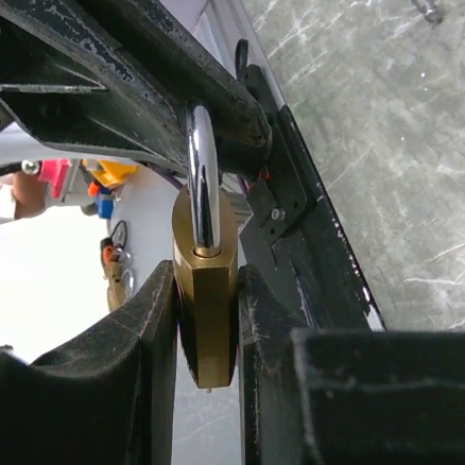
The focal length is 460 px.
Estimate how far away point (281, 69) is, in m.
0.468
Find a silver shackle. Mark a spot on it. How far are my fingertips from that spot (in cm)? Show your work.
Where the fingertips would meet: at (214, 271), depth ~ 14.9 cm
Silver shackle: at (203, 184), depth ~ 10.4 cm
Ahead = object depth - fingertip depth = 10.4 - 14.9 = -4.5 cm
Right of the fingertips ~ -0.1 cm
Down from the fingertips ~ -2.5 cm
Straight-line distance = sqrt(ahead**2 + right**2 + down**2) = sqrt((-4.5)**2 + (-0.1)**2 + (-2.5)**2) = 5.1 cm
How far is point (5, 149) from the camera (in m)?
0.412
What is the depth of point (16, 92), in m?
0.145
